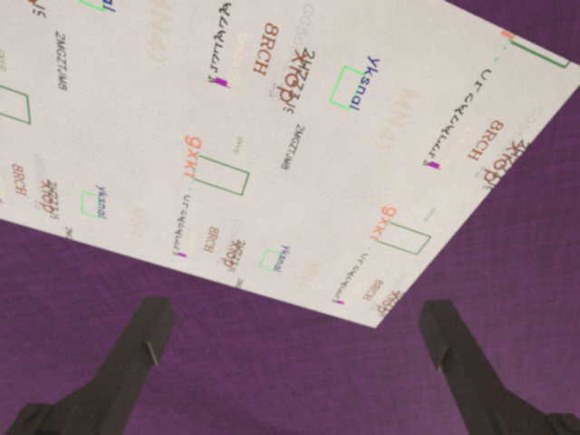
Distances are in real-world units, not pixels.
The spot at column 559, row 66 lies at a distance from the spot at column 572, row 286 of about 0.16m.
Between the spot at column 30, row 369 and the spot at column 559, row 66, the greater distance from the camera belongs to the spot at column 30, row 369.
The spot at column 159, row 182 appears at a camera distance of 0.20m.
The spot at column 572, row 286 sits 0.23m from the camera.
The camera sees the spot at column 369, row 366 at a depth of 0.30m.
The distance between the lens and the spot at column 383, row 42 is 0.15m.
